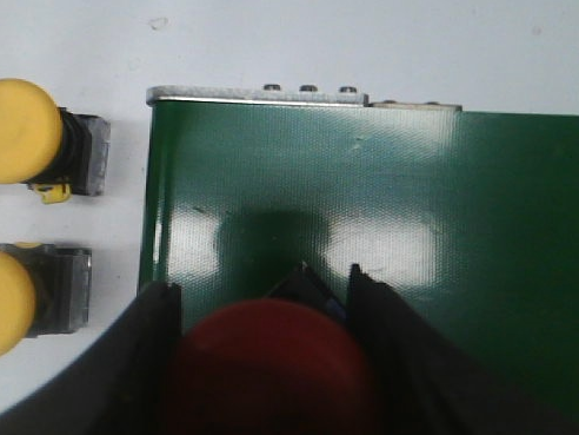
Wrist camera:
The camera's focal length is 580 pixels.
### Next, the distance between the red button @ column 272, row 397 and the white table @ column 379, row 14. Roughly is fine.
approx 23 cm

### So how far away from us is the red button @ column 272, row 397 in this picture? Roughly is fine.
It's roughly 10 cm from the lens.

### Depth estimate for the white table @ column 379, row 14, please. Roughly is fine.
Around 28 cm.

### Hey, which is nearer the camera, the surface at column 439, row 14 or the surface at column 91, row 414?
That would be the surface at column 91, row 414.

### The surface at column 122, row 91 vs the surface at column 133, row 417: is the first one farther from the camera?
Yes

